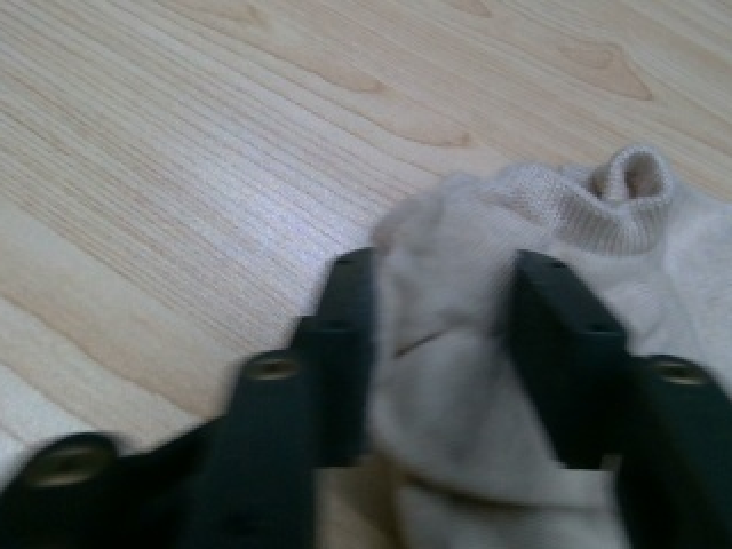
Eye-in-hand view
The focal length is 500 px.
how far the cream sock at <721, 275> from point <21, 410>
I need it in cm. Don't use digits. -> Eighteen centimetres
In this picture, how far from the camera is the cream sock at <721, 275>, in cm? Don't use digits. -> Thirteen centimetres
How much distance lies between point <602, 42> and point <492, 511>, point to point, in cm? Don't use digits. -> Eighteen centimetres
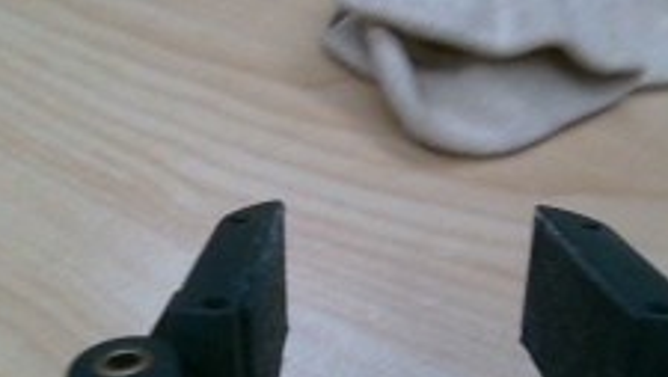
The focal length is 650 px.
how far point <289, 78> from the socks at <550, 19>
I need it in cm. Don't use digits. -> Eight centimetres
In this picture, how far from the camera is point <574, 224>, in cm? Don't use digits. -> Nine centimetres
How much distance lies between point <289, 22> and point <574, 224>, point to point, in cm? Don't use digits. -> Sixteen centimetres
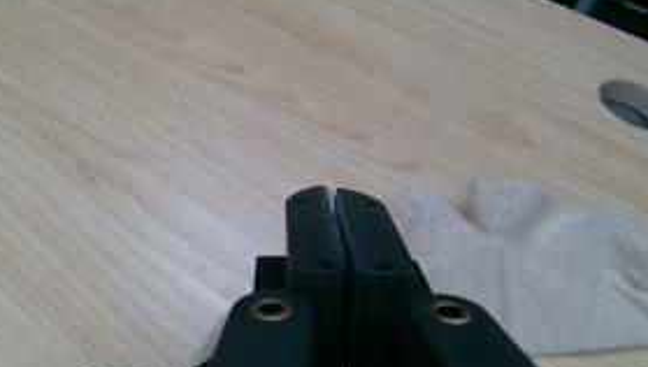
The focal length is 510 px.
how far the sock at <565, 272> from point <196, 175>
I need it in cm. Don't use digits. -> Nineteen centimetres
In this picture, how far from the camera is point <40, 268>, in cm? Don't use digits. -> Twenty centimetres
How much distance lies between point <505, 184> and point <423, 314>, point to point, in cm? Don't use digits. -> Twenty-two centimetres
